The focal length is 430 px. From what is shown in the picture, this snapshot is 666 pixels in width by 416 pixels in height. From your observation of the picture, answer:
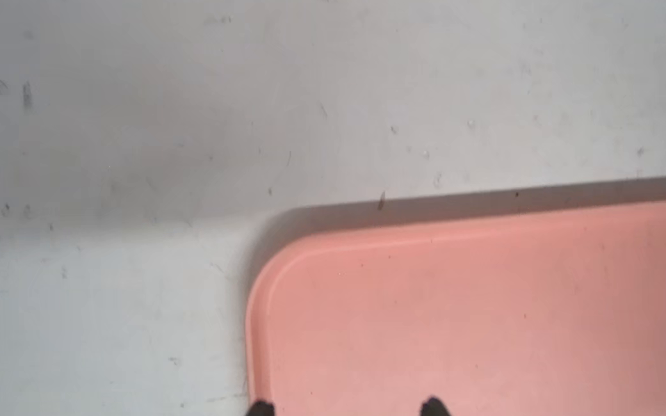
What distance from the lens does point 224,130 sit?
0.632 feet

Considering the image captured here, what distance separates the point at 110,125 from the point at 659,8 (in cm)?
27.6

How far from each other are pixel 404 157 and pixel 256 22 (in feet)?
0.294

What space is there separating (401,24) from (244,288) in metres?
0.136

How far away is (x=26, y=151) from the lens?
184 mm

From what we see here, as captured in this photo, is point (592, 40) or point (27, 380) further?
point (592, 40)

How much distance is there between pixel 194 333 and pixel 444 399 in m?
0.117

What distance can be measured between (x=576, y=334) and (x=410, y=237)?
0.095 meters

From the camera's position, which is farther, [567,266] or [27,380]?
[567,266]

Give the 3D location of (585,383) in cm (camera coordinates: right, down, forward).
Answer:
(12.4, 8.0, 21.4)

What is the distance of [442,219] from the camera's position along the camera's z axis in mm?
205

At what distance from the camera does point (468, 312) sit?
0.205 meters

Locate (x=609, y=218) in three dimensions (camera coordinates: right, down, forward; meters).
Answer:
(0.138, 0.004, 0.212)

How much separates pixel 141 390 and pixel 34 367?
44mm

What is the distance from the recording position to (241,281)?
0.196m

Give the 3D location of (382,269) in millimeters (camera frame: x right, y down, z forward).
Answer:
(23, 26, 200)

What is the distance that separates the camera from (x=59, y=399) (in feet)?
0.625

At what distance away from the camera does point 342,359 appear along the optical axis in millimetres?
199

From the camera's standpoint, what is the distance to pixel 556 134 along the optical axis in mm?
210

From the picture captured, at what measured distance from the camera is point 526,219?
20.5 cm
